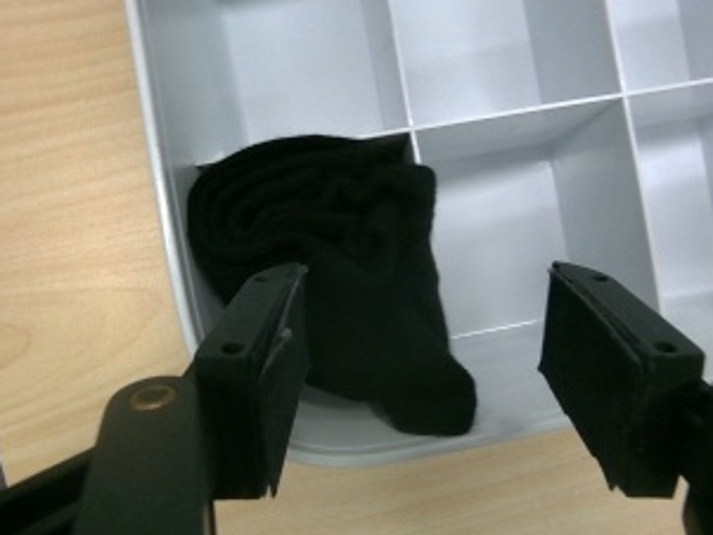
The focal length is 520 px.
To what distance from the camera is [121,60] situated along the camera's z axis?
0.635ft

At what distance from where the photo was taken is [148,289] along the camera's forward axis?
19.4 centimetres

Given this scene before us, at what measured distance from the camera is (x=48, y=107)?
0.632ft

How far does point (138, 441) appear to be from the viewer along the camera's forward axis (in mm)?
61

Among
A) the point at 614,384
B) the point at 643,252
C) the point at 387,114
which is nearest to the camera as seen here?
the point at 614,384

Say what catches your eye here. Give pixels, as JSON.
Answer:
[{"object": "black rolled fabric sock", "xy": [349, 271]}]

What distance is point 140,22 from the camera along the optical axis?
0.384 feet

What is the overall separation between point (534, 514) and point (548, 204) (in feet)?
0.40

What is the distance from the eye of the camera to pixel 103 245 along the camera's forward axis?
19.4 centimetres

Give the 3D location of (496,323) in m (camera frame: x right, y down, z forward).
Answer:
(0.054, 0.022, 0.197)

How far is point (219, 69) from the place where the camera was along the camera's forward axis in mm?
185

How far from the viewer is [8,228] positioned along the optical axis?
19.3 cm

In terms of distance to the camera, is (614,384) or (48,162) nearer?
(614,384)

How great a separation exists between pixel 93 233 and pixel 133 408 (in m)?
0.15

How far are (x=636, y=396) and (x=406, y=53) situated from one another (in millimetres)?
162

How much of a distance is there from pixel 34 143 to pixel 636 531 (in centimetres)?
27.7

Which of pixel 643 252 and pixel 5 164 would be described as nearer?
pixel 643 252

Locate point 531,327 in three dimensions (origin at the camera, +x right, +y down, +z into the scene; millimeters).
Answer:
(68, 23, 196)
